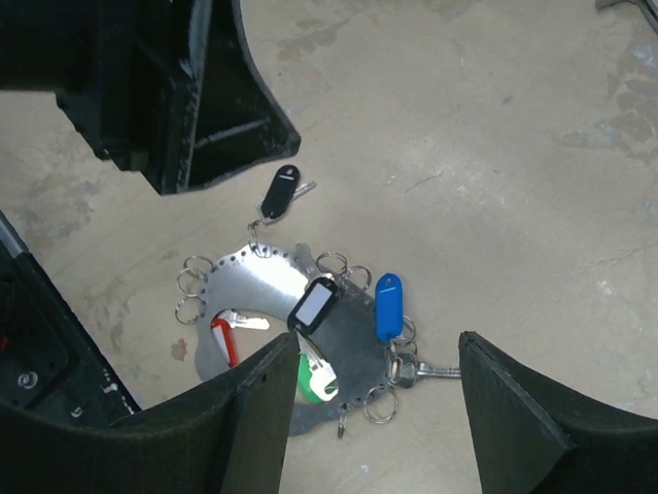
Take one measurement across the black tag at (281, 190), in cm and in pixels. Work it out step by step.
Actual size ≈ 5.0 cm
Edges: (268, 218), (294, 166)
Size in pixels = √((294 - 268)² + (218 - 166)²) = 58 px
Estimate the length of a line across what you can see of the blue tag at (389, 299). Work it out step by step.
Actual size ≈ 4.7 cm
Edges: (389, 273), (389, 339)
Size in pixels = 339 - 273 = 66 px
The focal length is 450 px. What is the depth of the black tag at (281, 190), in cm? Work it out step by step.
Distance = focal length · actual size / size in pixels = 450 · 5.0 / 58 = 38.8 cm
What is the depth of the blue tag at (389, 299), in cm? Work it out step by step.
Distance = focal length · actual size / size in pixels = 450 · 4.7 / 66 = 32.0 cm
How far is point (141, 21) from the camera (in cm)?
15.3
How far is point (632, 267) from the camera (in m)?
0.296
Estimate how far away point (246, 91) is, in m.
0.194
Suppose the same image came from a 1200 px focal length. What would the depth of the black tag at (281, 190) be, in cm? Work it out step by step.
Distance = focal length · actual size / size in pixels = 1200 · 5.0 / 58 = 103.4 cm
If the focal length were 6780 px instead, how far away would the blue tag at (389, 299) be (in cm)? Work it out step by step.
Distance = focal length · actual size / size in pixels = 6780 · 4.7 / 66 = 482.8 cm
